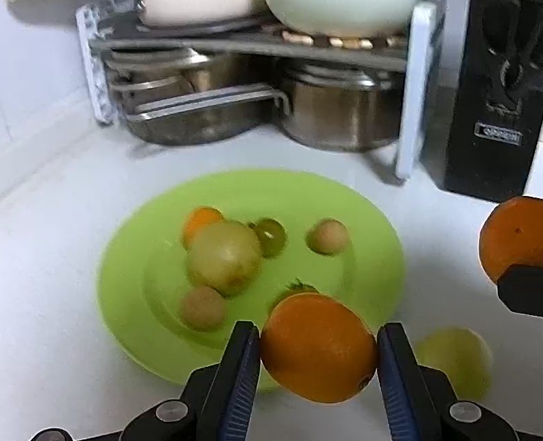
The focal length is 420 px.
**Question:** The large green fruit at (458, 361) is how far from the camera, in centimetres? Round it. Say it as you would aloud.
**Answer:** Nineteen centimetres

**Question:** What distance separates the green plate at (118, 290) from the camera, in centimetres? Round it. Say it as you would aloud.
**Answer:** Twenty-eight centimetres

**Question:** Give the depth of the pot rack at (256, 45) relative to the camera. Use centimetres. Round it. Say it as you would aloud.
**Answer:** Thirty-six centimetres

**Question:** From the camera's point of view, how much farther is the black knife block at (506, 92) than the spot at pixel (340, 394), in centimetres? Round it. Say it as you would aloud.
**Answer:** Twenty centimetres

**Question:** what's the real distance the black knife block at (506, 92) to the green plate at (118, 290)
Use centimetres. Round it. Say it as you would aloud.
**Answer:** Thirty-five centimetres

**Question:** Please report the distance between the lens and the spot at pixel (270, 412). Use centimetres. Round it. Say it as you would aloud.
**Answer:** Twenty-two centimetres

**Question:** So how far away from us is the spot at pixel (474, 201) in this picture, in centimetres? Round it. Say it as you would aloud.
**Answer:** Thirty-six centimetres

